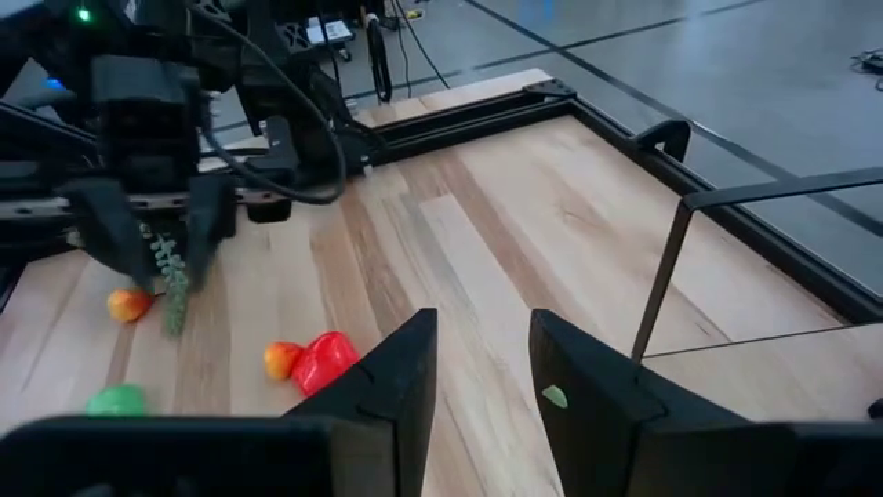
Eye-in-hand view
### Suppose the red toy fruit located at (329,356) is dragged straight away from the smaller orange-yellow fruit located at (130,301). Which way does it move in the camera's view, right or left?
Right.

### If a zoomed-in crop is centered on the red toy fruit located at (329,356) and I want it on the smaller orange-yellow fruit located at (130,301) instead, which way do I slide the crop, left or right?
Left.

